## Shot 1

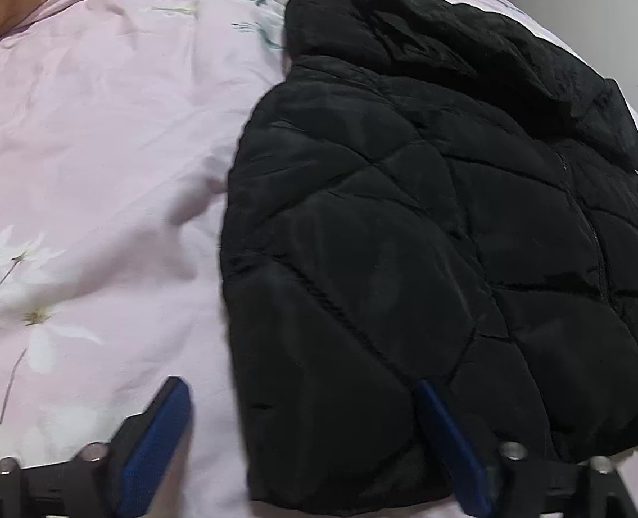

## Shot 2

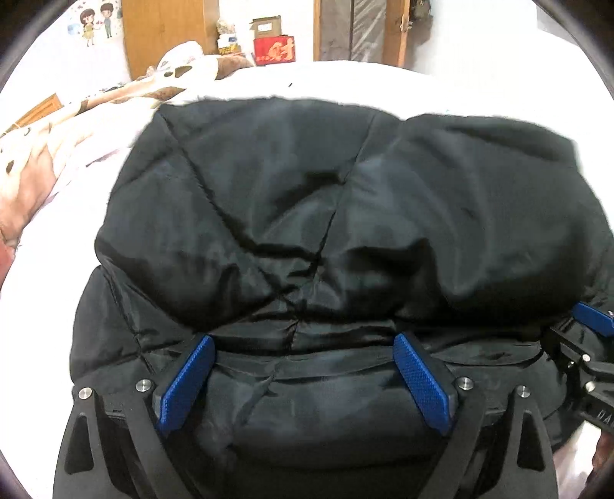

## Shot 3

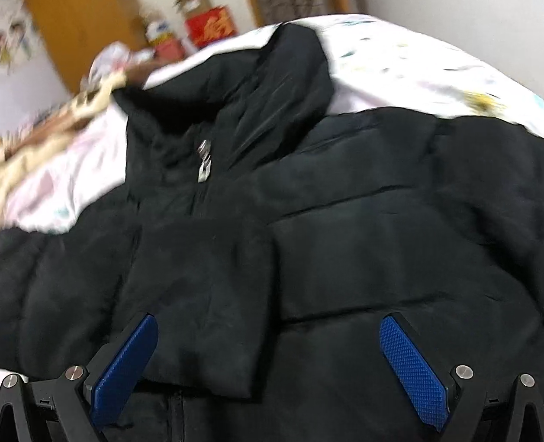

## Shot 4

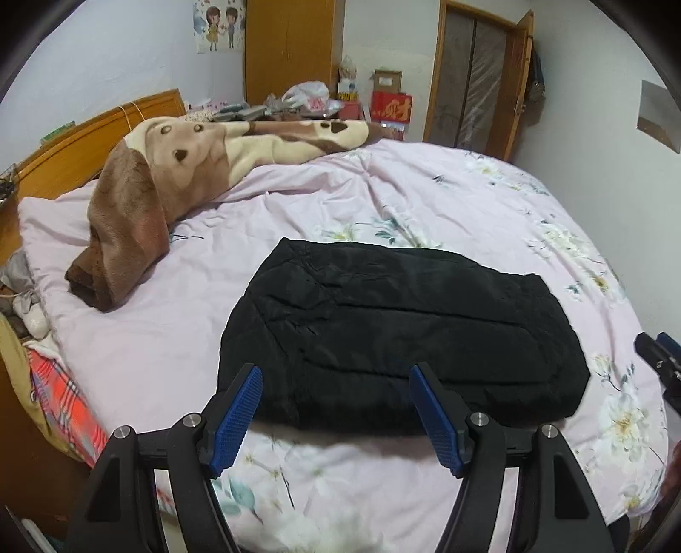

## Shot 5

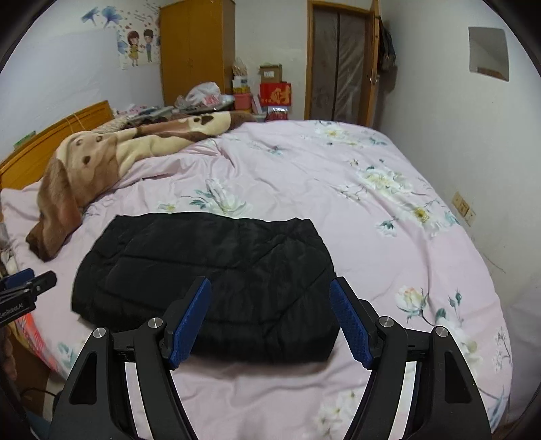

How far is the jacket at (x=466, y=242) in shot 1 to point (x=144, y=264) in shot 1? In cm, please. 16.4
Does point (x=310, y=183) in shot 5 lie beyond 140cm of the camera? no
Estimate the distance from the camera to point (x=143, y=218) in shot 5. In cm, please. 39.4
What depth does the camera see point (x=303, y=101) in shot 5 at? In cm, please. 243.0
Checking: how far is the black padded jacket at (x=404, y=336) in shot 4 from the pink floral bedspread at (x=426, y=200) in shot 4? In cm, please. 53.4
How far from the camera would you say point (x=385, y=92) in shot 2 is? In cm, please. 45.0
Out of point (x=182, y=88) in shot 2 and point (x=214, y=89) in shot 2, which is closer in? point (x=214, y=89) in shot 2
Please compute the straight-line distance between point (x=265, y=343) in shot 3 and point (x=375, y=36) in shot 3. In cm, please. 59.4
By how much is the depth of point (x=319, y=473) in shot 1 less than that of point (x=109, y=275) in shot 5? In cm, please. 19.1
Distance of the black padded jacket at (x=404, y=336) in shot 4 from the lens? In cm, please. 27.1
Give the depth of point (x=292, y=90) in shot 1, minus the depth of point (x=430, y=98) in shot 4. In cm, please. -181.6
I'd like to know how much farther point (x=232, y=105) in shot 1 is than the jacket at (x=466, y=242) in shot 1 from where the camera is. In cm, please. 7.5
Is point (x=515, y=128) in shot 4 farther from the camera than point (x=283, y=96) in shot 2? yes
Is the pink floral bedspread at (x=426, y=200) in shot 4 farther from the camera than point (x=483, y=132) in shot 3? yes
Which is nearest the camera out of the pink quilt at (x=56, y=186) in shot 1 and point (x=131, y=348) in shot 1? point (x=131, y=348) in shot 1
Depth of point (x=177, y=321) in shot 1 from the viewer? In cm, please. 14.5
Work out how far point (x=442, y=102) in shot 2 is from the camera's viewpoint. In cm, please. 41.8
